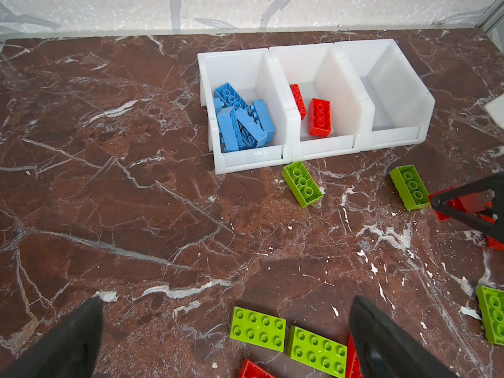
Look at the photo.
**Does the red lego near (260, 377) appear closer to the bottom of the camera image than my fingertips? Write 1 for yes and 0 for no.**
1

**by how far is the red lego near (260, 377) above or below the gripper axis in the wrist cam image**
Down 9.0 in

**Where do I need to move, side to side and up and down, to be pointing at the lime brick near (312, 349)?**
Right 4.0 in, down 8.5 in

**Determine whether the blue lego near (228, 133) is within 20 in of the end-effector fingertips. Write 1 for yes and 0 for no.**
1

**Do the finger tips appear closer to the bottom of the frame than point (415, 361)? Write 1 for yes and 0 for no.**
0

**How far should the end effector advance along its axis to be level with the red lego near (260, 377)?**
3.5 in

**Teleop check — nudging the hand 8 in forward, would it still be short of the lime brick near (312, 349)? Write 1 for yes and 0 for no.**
0

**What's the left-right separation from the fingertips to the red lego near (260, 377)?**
Right 1.6 in

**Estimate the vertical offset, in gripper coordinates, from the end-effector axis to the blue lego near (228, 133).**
Down 1.3 in

